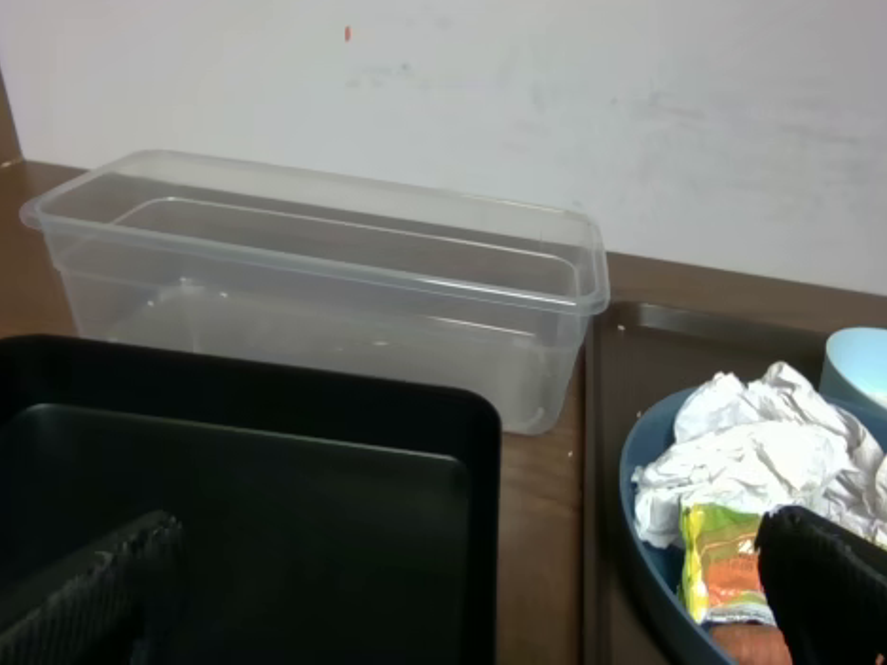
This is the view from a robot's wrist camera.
Which direction in the image, down or up, should the light blue bowl near (x=880, y=360) be moved toward the black tray near (x=321, y=472)?

down

With the black tray near (x=321, y=472) as the goal, is the required motion of the light blue bowl near (x=880, y=360) to the left or to the right in the image?

left

